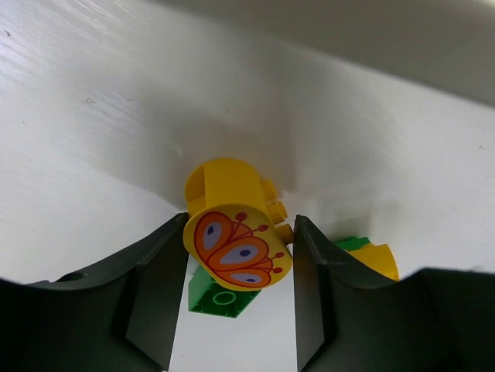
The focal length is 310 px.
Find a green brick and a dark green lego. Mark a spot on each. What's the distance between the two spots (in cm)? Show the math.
Green brick: pixel (353, 243), depth ≈ 18.4 cm
Dark green lego: pixel (210, 298), depth ≈ 17.7 cm
Offset in the image plane ≈ 9.1 cm
Depth offset = 18.4 - 17.7 = 0.7 cm
Straight-line distance = √(offset in the image plane² + depth offset²) = √(9.1² + 0.7²) = 9.1 cm
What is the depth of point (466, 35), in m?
0.120
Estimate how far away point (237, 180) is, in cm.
12.9
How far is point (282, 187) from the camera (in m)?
0.156
